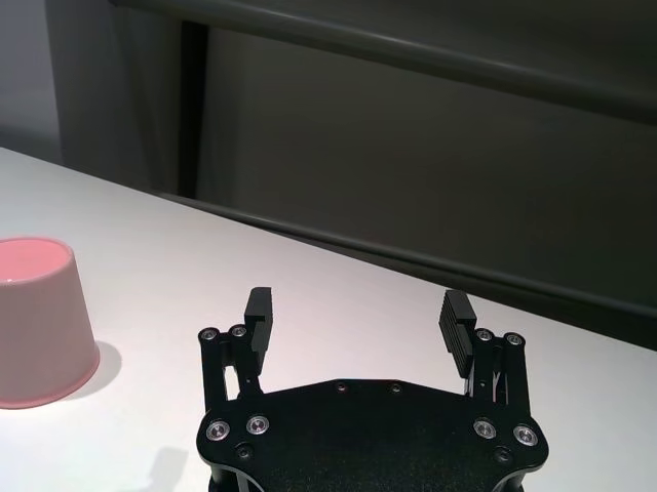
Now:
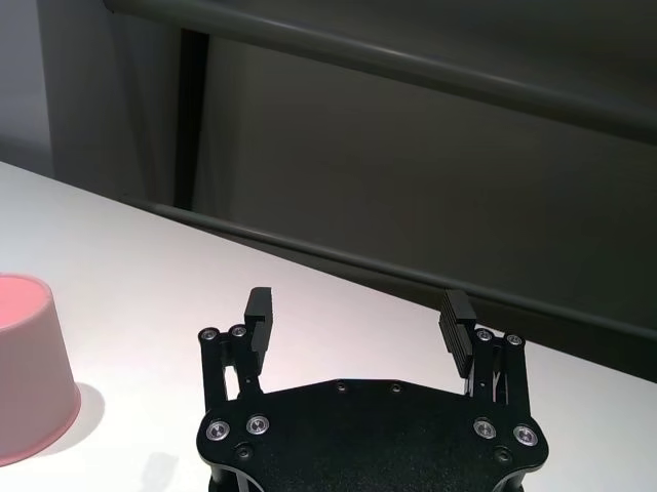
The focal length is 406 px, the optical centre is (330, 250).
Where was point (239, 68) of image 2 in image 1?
[239, 58]
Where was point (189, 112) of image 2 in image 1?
[191, 103]
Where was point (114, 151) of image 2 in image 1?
[120, 141]
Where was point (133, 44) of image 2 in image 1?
[136, 37]
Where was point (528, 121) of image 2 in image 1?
[523, 103]
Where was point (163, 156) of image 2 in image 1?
[167, 147]
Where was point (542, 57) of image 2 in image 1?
[536, 39]
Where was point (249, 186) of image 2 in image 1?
[252, 174]
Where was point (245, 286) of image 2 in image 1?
[249, 260]
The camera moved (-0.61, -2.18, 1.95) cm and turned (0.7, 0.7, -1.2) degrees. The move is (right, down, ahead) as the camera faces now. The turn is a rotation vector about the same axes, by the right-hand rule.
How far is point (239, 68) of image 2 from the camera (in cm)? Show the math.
In image 1: (239, 58)
Lens distortion: small
Without the rotation = (239, 58) rotated by (-0.7, -0.7, 1.2) degrees = (238, 62)
Shift in y = 62 - 68 = -6 px, too small to triangulate
Depth by eye ≈ 81.8 cm
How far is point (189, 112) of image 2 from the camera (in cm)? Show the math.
In image 1: (191, 103)
Lens distortion: small
Without the rotation = (191, 103) rotated by (-0.7, -0.7, 1.2) degrees = (189, 105)
Shift in y = 105 - 112 = -7 px, too small to triangulate
Depth by eye ≈ 90.2 cm
